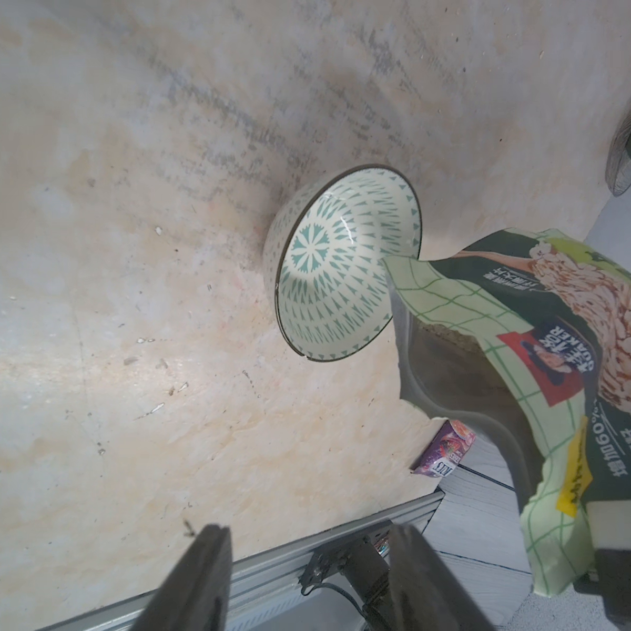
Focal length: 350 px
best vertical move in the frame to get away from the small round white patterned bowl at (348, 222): down
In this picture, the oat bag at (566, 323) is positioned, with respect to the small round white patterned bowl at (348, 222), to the right.
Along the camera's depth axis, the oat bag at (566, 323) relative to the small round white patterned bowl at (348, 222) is closer.
